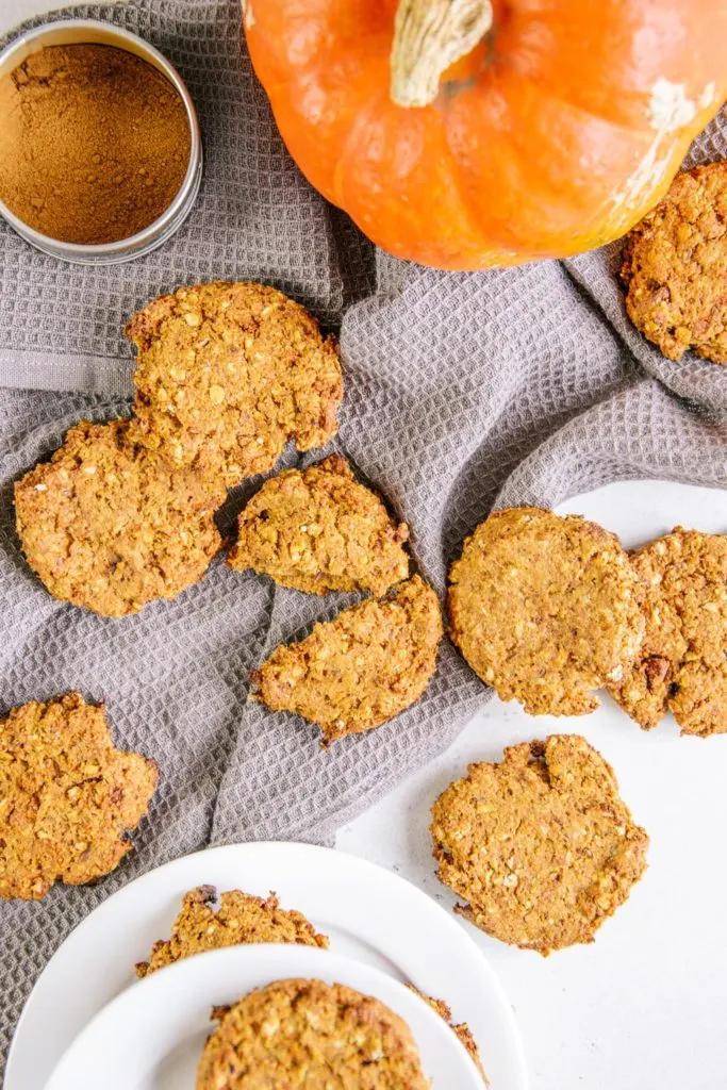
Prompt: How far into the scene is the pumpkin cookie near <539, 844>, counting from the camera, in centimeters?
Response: Looks like 54.1 cm.

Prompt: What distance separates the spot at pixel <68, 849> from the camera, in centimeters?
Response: Roughly 53.2 cm.

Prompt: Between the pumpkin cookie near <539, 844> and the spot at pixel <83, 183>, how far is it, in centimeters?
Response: Somewhere around 26.4 cm.

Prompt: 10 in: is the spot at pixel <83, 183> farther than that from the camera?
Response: yes

